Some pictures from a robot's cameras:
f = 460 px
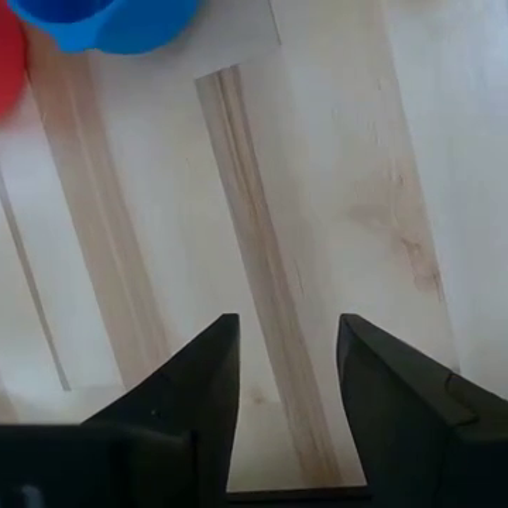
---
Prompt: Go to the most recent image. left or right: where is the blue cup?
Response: left

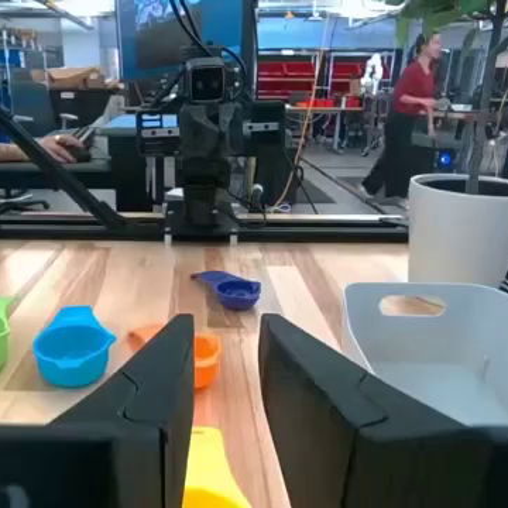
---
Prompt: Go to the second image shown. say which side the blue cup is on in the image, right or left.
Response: left

